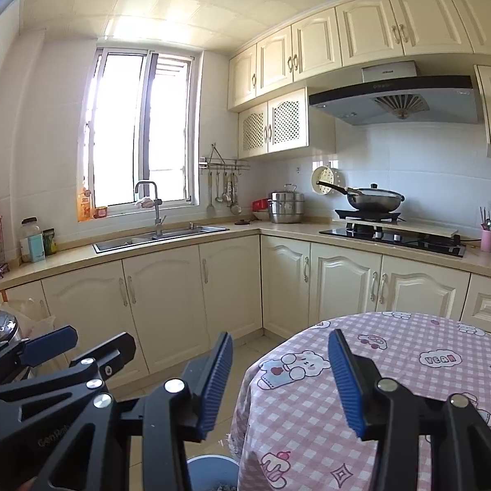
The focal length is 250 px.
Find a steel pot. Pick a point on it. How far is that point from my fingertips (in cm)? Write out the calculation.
Where the fingertips would meet: at (281, 343), depth ≈ 12.9 cm
Steel pot: at (284, 203), depth ≈ 181.2 cm
Ahead = object depth - fingertip depth = 181.2 - 12.9 = 168.3 cm
Right of the fingertips ≈ 3.9 cm
Down from the fingertips ≈ -55.3 cm
Straight-line distance = sqrt(ahead^2 + right^2 + down^2) = sqrt(168.3^2 + 3.9^2 + (-55.3)^2) = 177.2 cm
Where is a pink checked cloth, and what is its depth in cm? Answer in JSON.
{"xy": [305, 466], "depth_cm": 22.7}
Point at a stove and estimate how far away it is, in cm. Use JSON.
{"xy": [362, 229], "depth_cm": 136.3}
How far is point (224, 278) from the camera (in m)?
1.479
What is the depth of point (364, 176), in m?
1.591
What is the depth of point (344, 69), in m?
1.044
